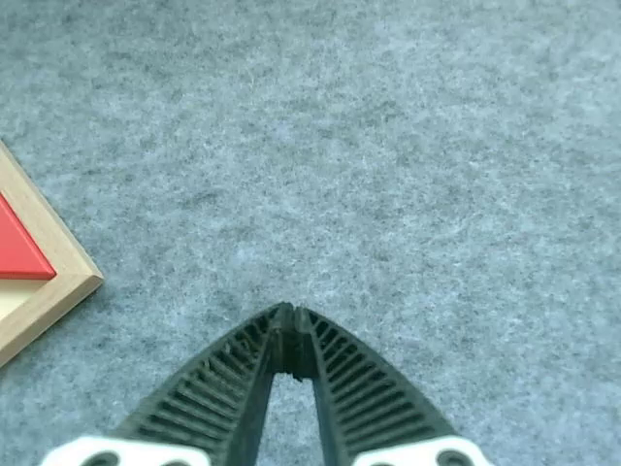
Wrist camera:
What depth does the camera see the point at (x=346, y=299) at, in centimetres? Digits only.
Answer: 15.4
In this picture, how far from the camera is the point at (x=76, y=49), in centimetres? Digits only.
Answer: 20.5
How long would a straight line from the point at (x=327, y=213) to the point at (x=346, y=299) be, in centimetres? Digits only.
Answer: 3.4
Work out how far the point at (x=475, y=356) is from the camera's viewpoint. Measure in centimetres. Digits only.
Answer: 14.4
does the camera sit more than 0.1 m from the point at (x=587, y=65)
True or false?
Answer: true
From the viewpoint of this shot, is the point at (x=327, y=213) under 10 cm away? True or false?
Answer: false
